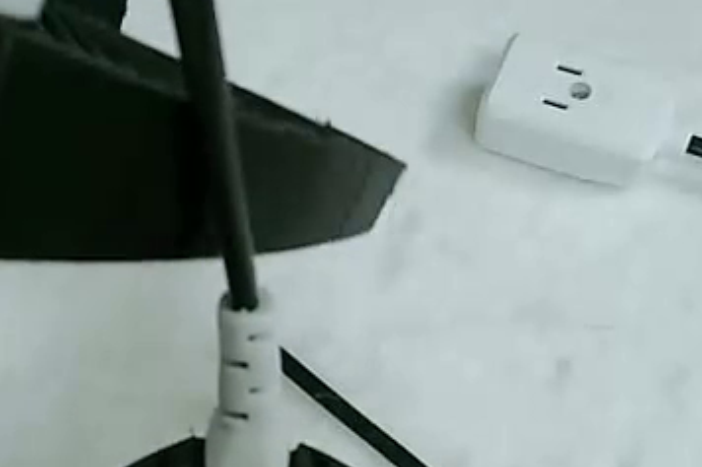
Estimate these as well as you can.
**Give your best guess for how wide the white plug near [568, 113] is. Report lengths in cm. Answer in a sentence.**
The estimated width of the white plug near [568, 113] is 3.7 centimeters.

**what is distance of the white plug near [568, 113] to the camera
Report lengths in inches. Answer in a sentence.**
The white plug near [568, 113] lies at roughly 10.0 inches from the camera.

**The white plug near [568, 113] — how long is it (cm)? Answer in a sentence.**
Taking its longest dimension, the white plug near [568, 113] measures about 5.2 centimeters.

